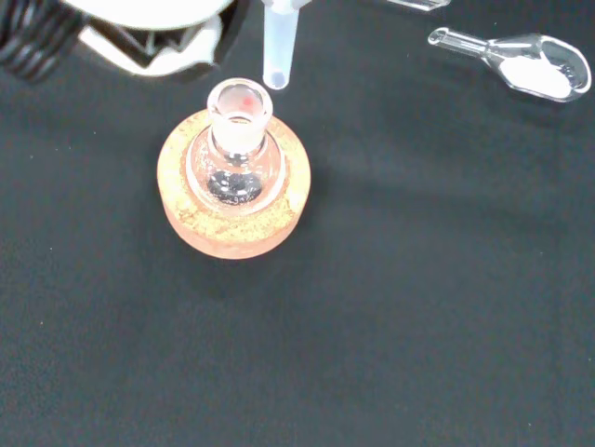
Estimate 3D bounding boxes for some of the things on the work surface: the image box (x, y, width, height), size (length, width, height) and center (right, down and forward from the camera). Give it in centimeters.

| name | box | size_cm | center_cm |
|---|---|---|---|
| glass weighing funnel | [429, 27, 162, 75] | [10.5, 3.0, 2.3] | [13.6, -10.4, 36.2] |

